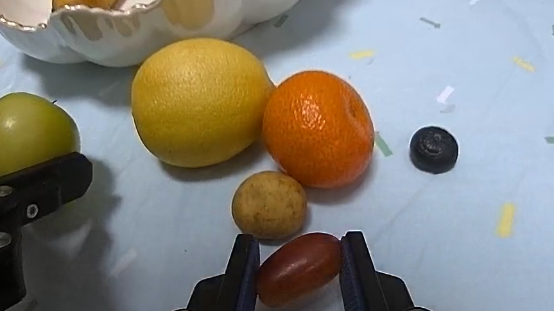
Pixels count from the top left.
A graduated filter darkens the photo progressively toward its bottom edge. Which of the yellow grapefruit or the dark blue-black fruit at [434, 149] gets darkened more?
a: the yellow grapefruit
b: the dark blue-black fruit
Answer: b
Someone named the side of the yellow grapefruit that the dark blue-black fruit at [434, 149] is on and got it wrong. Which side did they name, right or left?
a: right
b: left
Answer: b
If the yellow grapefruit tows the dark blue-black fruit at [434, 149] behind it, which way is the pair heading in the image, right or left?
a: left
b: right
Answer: a
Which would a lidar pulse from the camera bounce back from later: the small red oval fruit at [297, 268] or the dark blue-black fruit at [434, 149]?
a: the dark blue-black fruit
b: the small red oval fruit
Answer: a
